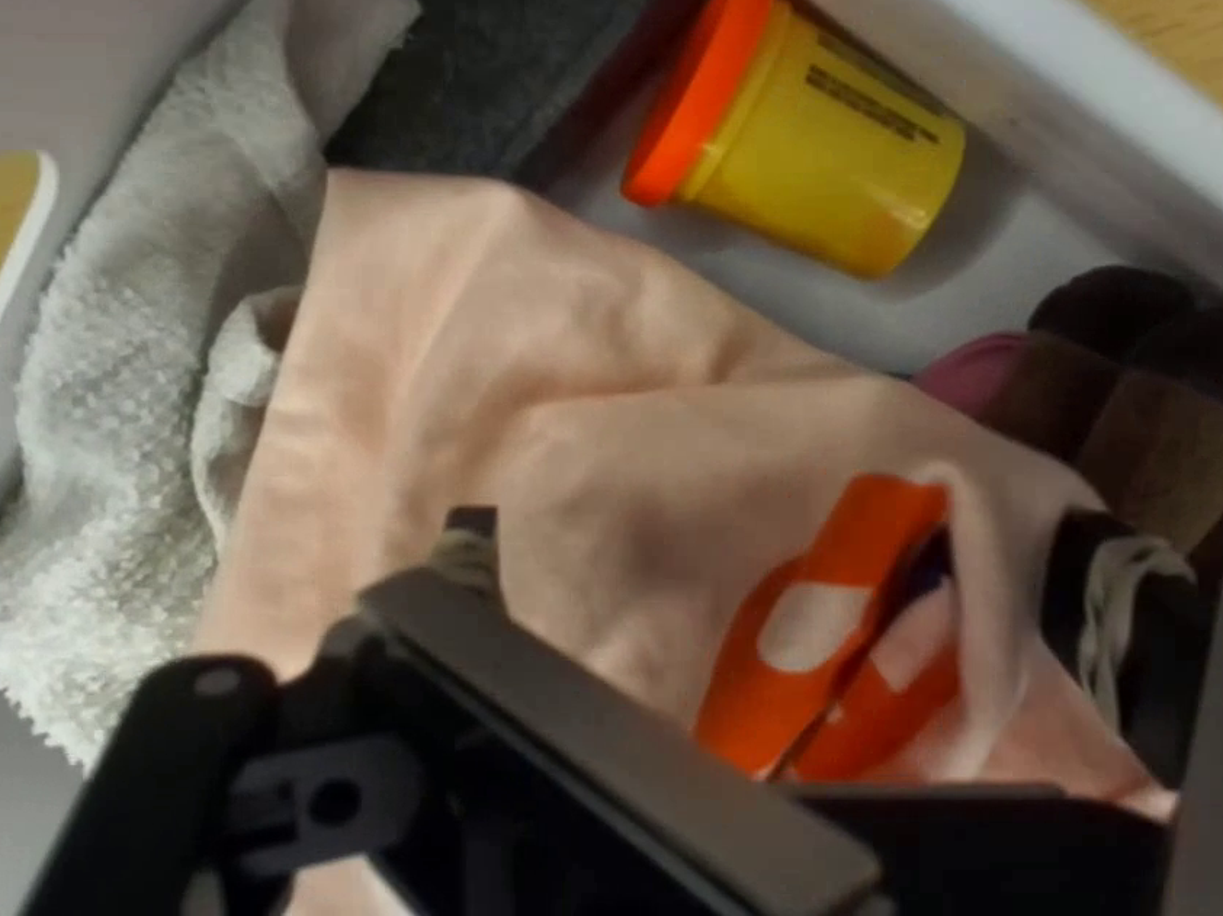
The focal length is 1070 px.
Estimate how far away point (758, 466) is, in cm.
16.9
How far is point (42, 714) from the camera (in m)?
0.23
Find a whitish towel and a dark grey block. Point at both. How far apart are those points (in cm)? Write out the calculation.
Whitish towel: at (121, 350), depth ≈ 20.1 cm
Dark grey block: at (526, 15), depth ≈ 20.5 cm
Offset in the image plane ≈ 10.0 cm
Depth offset = 20.5 - 20.1 = 0.4 cm
Distance = sqrt(offset in the image plane^2 + depth offset^2) = sqrt(10.0^2 + 0.4^2) = 10.0 cm
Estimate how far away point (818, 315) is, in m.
0.25
